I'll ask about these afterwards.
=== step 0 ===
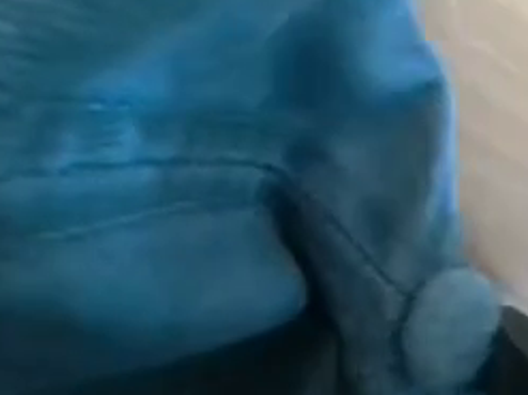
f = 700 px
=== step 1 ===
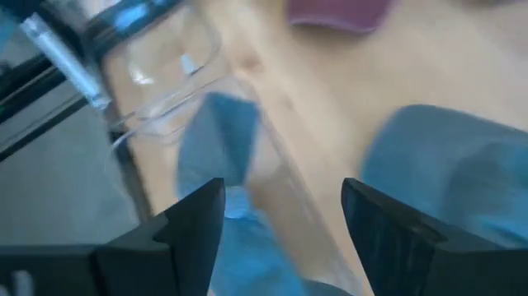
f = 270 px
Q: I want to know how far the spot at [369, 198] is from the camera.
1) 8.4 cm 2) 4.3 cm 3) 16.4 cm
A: 1
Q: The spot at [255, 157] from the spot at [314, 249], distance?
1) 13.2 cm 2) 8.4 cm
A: 1
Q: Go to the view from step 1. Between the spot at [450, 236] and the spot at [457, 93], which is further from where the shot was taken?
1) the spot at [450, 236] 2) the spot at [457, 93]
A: 2
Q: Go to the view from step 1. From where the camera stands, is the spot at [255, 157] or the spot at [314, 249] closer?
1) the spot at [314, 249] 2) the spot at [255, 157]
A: 1
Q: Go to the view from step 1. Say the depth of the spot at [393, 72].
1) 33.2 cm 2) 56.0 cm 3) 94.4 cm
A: 1
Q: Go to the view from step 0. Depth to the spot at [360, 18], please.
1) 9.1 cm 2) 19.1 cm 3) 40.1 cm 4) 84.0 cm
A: 1
